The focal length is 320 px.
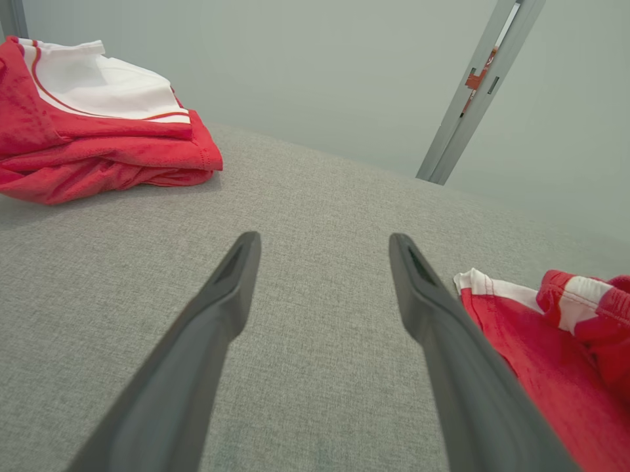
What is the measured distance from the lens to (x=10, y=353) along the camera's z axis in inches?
6.60

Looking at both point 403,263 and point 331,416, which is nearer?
point 403,263

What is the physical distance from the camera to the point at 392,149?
2.414 ft

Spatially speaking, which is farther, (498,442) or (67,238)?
(67,238)

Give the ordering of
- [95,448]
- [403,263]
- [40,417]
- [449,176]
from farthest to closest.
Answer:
1. [449,176]
2. [40,417]
3. [403,263]
4. [95,448]

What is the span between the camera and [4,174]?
21.5 centimetres

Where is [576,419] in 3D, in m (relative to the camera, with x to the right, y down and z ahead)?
(0.171, 0.121, 0.205)

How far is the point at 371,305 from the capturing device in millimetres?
242

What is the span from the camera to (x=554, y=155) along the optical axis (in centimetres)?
69.1

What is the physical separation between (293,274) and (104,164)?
0.18 m

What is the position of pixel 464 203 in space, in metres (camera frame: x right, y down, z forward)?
(0.201, -0.044, 0.427)

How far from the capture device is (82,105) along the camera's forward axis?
26.8cm

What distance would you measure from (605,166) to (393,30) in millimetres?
559

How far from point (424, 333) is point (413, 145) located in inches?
27.98

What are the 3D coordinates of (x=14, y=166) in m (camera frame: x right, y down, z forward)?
(-0.220, -0.051, 0.224)

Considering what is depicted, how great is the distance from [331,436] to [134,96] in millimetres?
310

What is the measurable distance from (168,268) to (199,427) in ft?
0.60

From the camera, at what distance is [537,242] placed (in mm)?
380

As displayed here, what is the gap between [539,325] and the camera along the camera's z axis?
0.25 meters

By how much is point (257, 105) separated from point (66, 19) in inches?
17.88

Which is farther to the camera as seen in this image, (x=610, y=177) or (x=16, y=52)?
(x=610, y=177)

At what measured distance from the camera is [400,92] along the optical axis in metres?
0.66

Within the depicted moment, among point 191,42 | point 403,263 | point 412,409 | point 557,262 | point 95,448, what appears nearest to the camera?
point 95,448
